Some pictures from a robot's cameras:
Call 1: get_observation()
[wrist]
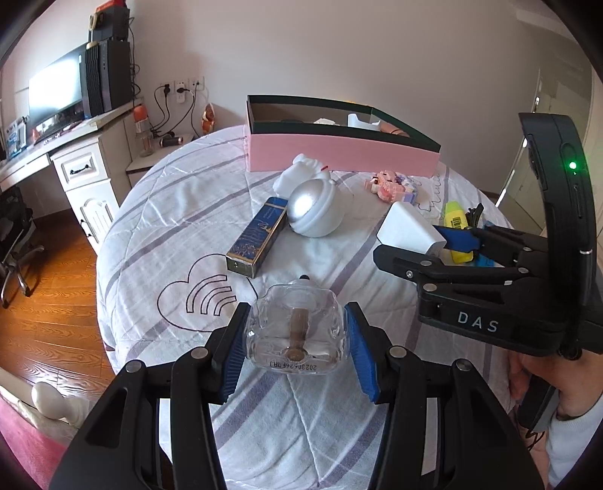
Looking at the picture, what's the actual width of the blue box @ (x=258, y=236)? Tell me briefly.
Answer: 0.9 inches or so.
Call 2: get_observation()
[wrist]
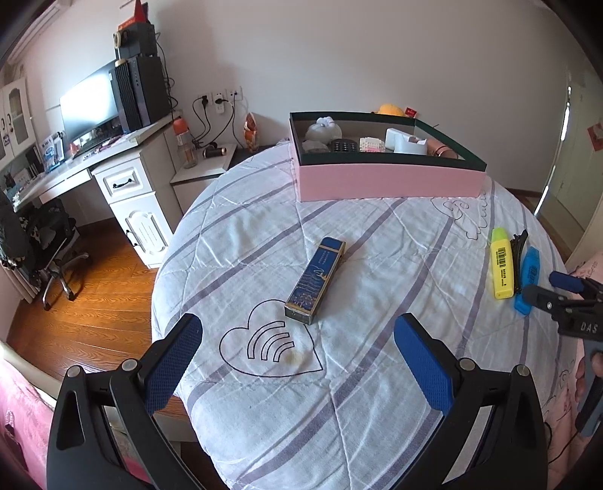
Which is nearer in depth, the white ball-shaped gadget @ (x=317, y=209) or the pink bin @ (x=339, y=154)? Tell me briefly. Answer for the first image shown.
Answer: The nearer one is the white ball-shaped gadget.
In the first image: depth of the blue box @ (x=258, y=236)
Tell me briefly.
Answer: Somewhere near 6.3 inches.
